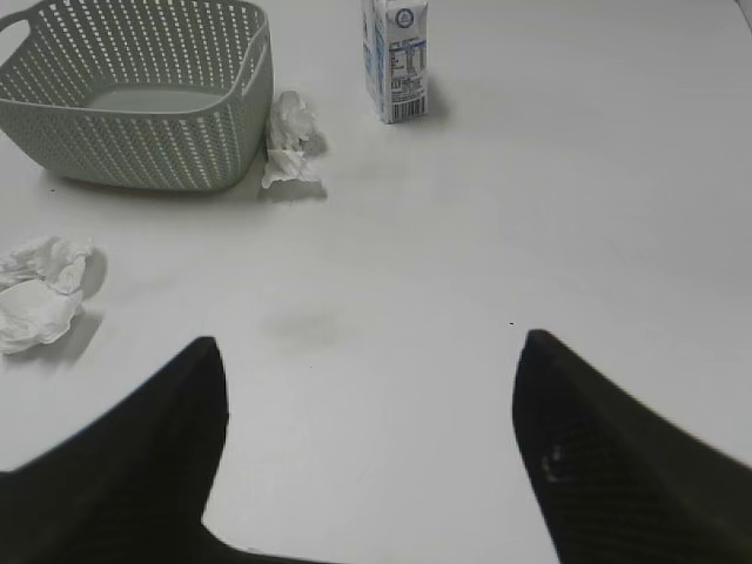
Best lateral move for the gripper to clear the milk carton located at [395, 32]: left.
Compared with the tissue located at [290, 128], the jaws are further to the right in the image.
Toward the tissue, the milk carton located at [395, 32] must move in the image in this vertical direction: down.
